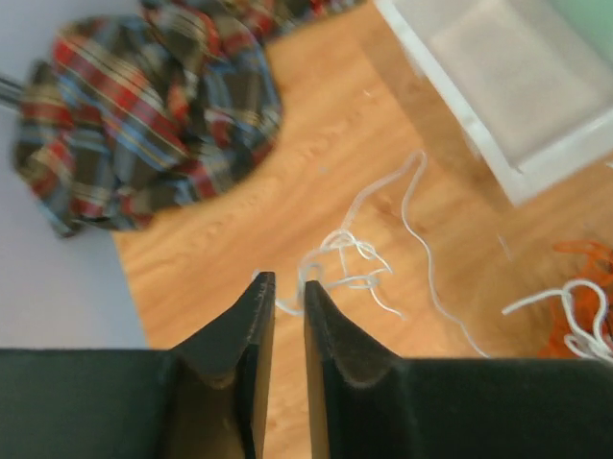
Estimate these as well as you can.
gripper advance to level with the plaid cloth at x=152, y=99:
310 mm
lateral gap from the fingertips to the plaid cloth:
Left: 154 mm
